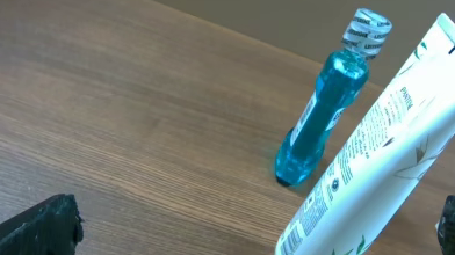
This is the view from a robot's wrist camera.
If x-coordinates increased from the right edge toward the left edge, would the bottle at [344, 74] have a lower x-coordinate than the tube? no
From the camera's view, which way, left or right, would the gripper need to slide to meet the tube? right
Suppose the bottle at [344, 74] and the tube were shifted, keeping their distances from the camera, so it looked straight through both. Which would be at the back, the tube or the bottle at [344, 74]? the bottle
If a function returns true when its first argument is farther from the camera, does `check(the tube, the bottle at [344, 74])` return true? no
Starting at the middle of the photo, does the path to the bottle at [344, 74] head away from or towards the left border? away from
